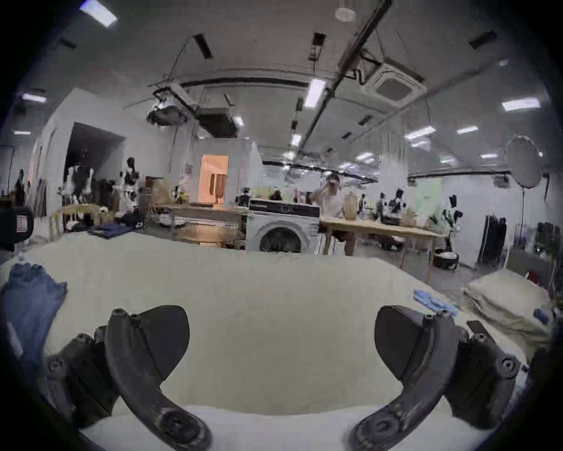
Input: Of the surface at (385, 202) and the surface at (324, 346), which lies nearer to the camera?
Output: The surface at (324, 346).
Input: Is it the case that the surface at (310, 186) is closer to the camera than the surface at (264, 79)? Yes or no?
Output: No.
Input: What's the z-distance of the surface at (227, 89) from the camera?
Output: 4.30 meters.
